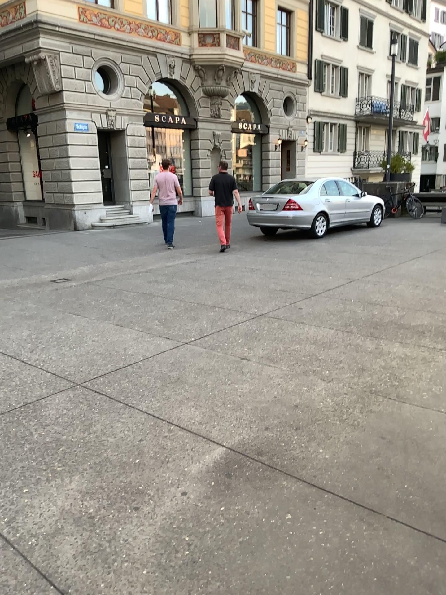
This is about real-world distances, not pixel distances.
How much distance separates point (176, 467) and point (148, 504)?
1.02 feet

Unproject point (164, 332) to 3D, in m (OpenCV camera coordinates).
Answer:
(-0.57, 0.35, 4.76)

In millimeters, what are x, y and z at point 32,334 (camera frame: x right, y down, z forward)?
(-1861, 379, 4809)

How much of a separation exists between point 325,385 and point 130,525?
1.76 metres

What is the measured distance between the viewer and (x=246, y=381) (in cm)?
361

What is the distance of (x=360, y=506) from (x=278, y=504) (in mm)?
358

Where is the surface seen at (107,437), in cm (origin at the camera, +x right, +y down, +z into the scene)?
(-68, 82, 286)

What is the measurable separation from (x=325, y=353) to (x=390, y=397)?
2.97ft

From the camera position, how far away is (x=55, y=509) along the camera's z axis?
7.41ft

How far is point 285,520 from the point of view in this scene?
2125 millimetres

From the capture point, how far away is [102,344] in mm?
4484

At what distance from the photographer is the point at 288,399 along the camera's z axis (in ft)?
10.7

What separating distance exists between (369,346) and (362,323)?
648 mm

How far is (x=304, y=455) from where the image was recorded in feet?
8.57

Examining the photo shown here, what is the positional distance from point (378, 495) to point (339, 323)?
2.67 m

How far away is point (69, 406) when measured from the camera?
10.7 ft

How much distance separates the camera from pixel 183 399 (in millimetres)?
3336

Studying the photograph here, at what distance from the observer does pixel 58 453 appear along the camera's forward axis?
270 cm
